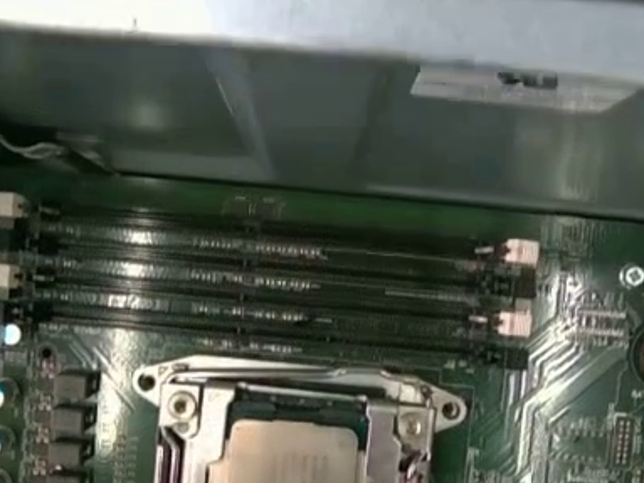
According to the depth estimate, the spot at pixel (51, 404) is 20.1 cm from the camera.
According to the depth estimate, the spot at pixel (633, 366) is 20.5 cm from the camera.
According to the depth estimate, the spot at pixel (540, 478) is 20.3 cm from the camera.
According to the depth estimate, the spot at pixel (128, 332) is 20.2 cm from the camera.
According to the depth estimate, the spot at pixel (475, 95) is 10.3 cm from the camera.
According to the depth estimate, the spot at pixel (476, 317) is 20.1 cm from the camera.
